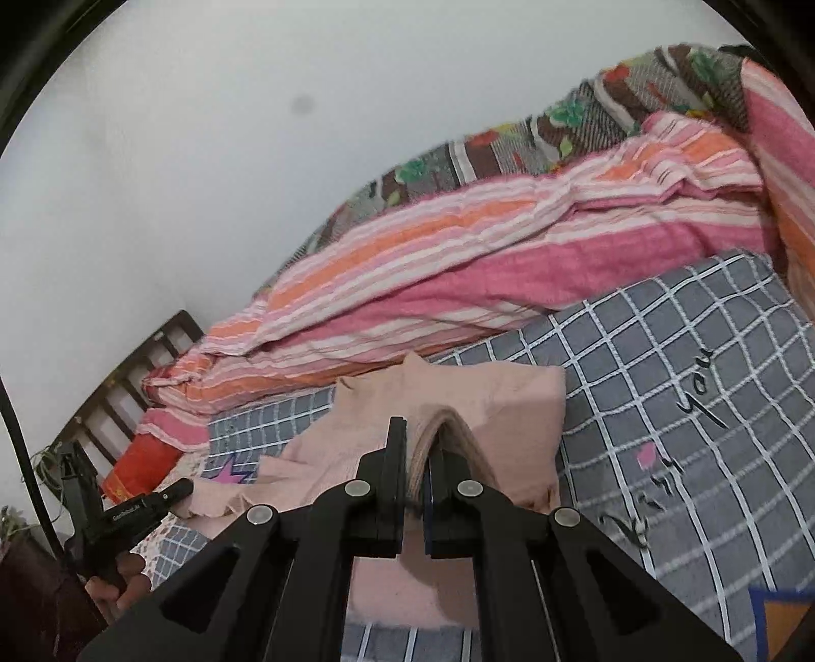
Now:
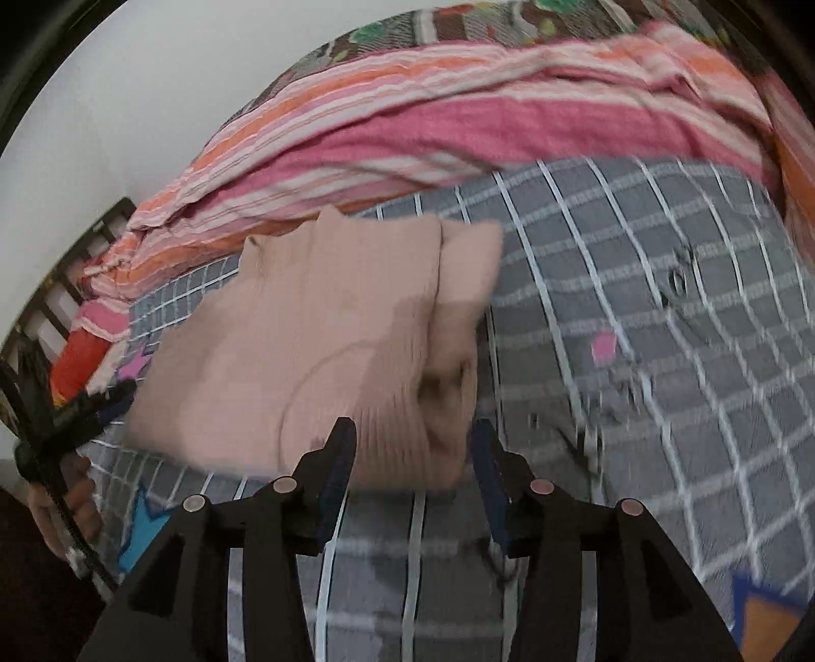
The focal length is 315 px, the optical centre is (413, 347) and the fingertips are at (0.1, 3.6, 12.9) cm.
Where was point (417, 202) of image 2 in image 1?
[489, 347]
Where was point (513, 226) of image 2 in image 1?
[570, 363]
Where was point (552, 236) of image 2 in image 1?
[601, 366]
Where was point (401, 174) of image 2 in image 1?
[473, 323]
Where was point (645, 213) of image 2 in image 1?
[670, 332]
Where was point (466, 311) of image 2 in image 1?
[544, 445]
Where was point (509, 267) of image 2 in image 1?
[571, 400]
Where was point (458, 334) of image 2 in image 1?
[541, 465]
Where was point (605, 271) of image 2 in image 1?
[644, 394]
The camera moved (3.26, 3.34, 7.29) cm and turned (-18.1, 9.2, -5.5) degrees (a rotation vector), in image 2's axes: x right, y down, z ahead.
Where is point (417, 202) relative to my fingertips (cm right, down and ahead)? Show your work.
Match in image 1: (489, 347)
Lens distortion: too large to triangulate
Estimated depth: about 28.2 cm
Right of the camera: about 0.4 cm
Down from the camera: about -14.0 cm
Offset = (right, down, depth) - fingertips = (0.4, -14.0, 28.2) - (0.1, 3.6, 12.9) = (0.3, -17.6, 15.3) cm
Is that point where the fingertips would close? no
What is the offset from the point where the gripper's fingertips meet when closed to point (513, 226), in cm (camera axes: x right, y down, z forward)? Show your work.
Match in image 1: (570, 363)
Lens distortion: too large to triangulate
Estimated depth: about 23.6 cm
Right of the camera: about 8.2 cm
Down from the camera: about -9.9 cm
Offset = (right, down, depth) - fingertips = (8.2, -9.9, 23.6) - (0.1, 3.6, 12.9) = (8.1, -13.5, 10.7) cm
Is that point where the fingertips would close? no
